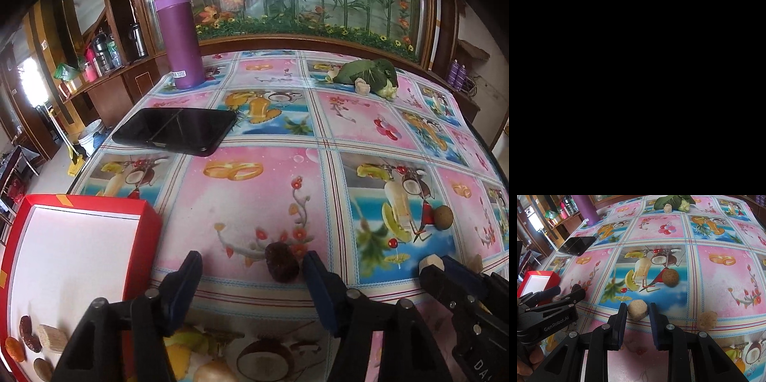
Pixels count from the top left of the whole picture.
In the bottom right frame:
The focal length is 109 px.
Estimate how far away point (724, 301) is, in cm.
10.2
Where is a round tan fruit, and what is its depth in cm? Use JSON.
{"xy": [637, 309], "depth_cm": 11.6}
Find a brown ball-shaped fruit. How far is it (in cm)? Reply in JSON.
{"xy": [670, 275], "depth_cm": 12.6}
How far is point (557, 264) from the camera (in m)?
0.291
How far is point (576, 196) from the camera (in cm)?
28.7
